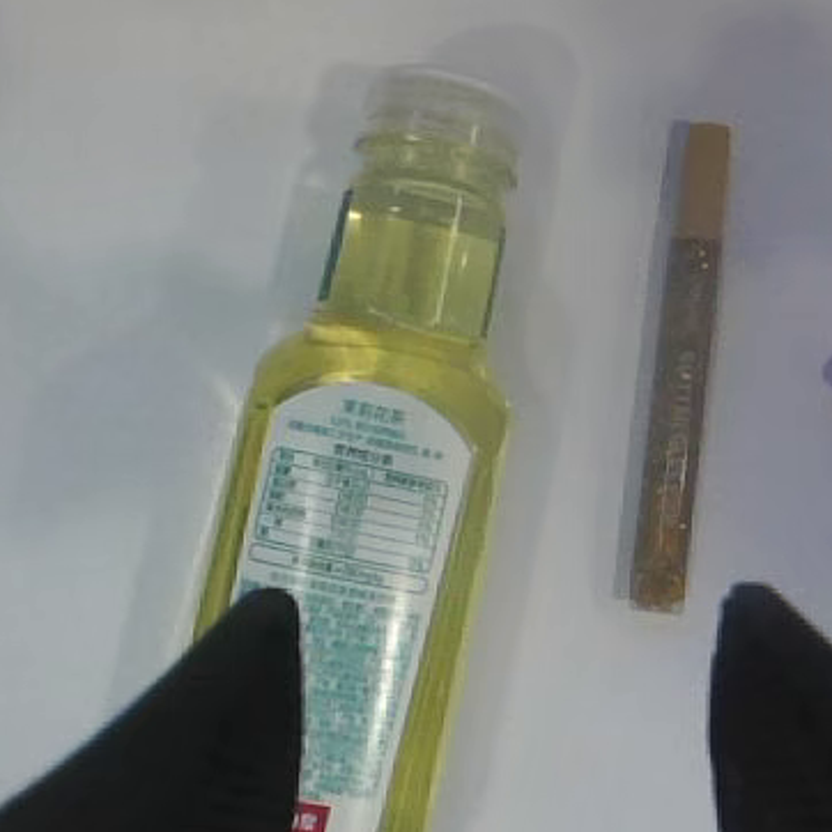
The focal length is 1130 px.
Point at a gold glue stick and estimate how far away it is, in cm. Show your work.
Pixel: (681, 394)
Opposite edges: (656, 610), (707, 126)
Apparent size = sqrt((707 - 656)^2 + (610 - 126)^2) = 487 px
Actual size ≈ 12.9 cm
Depth = focal length * actual size / apparent size = 1130 * 12.9 / 487 = 29.9 cm
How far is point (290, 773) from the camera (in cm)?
11.3
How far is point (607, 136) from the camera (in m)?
0.312
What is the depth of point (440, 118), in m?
0.263
